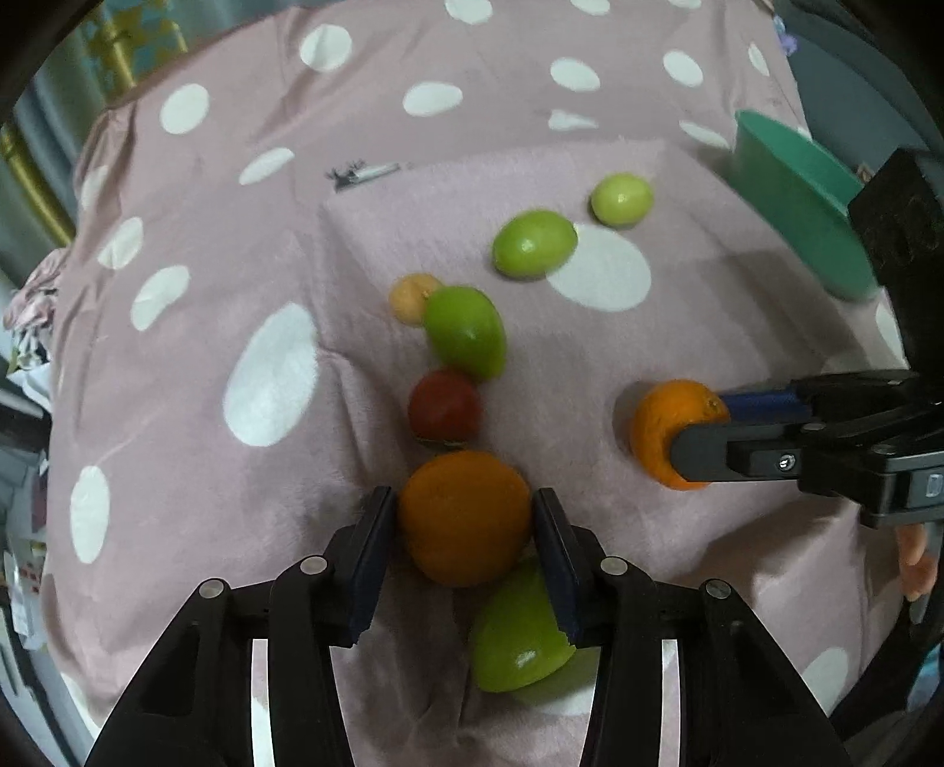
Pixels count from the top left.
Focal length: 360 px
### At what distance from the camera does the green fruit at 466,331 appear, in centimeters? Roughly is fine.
15 cm

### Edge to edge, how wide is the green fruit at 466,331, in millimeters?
32 mm

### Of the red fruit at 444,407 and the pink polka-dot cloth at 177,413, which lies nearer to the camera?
the red fruit

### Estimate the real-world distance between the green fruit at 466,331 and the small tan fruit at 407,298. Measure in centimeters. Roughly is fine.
4 cm

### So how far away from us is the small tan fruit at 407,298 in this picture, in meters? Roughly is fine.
0.16 m

